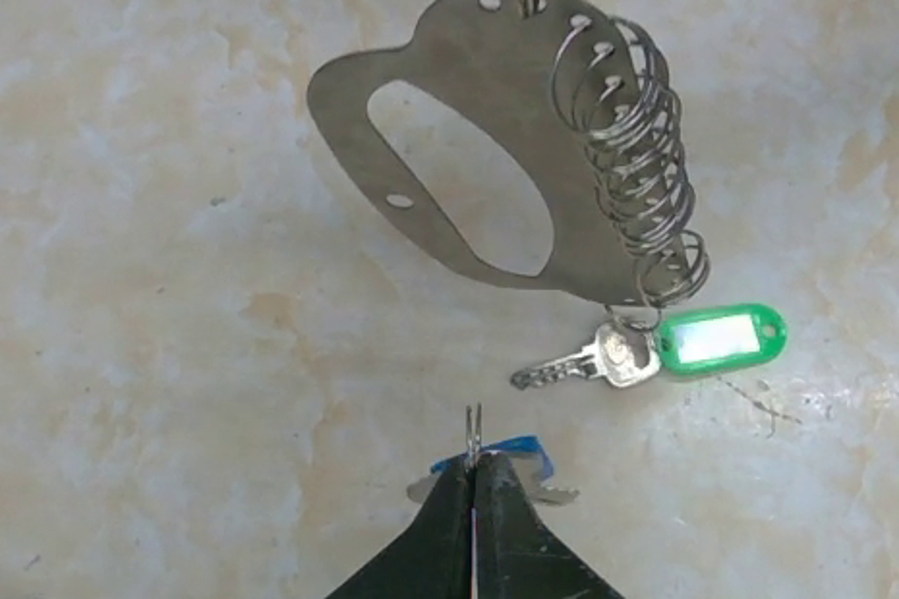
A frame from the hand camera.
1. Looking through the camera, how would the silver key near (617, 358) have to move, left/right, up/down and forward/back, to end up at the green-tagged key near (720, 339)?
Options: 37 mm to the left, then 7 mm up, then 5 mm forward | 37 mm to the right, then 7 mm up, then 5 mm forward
37 mm to the right, then 7 mm up, then 5 mm forward
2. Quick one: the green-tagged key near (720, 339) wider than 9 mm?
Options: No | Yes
Yes
